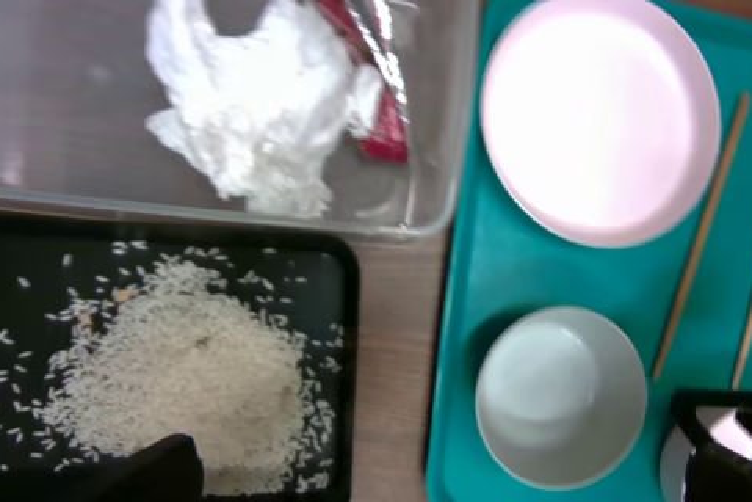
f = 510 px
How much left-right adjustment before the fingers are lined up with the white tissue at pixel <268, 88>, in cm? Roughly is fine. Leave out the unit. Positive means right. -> -11
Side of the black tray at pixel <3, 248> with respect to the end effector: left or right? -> left
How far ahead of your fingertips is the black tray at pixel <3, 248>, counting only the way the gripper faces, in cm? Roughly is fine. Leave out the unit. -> 22
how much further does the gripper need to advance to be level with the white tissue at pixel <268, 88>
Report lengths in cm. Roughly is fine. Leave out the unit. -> 26
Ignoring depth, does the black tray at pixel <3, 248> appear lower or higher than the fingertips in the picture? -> higher
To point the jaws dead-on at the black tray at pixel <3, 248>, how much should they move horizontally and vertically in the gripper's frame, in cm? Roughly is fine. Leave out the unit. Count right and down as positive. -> (-27, 5)
